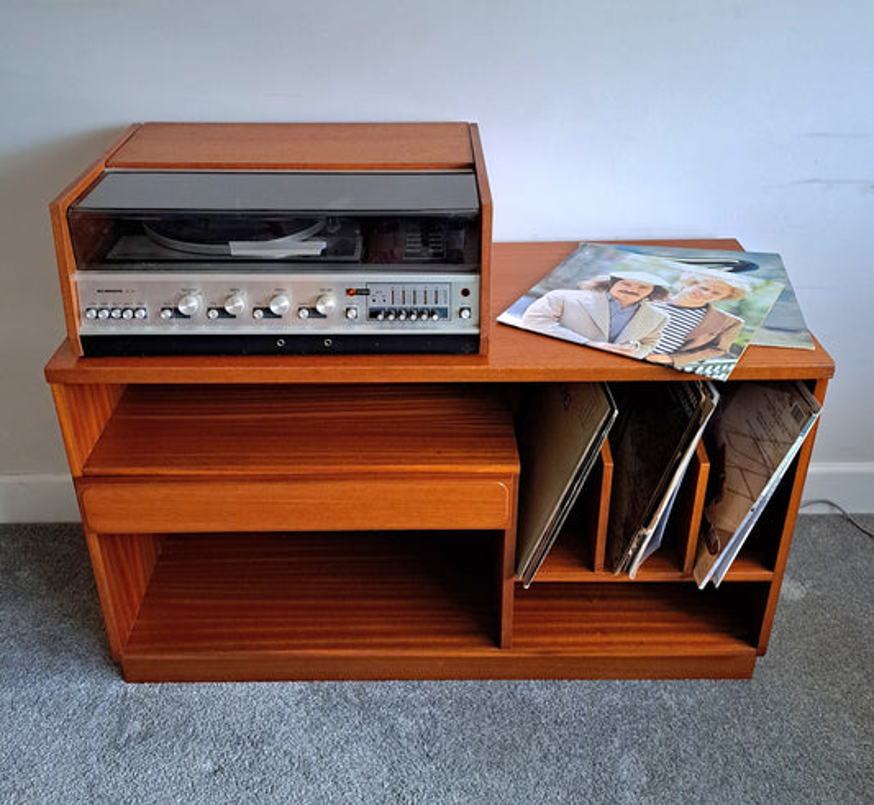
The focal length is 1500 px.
Tell me how far into the scene the record player sits, measured from the camera. Answer in metres. Number only.
1.84

How much does the album cover with people at (646, 309) measure along its longest side? Answer in metres. Number only.
0.32

The length of the record player is what? Answer in metres. Number only.
0.53

What is the length of the turntable hinged lid at its widest or tallest, whichever is longer? Answer in metres. Number only.
0.49

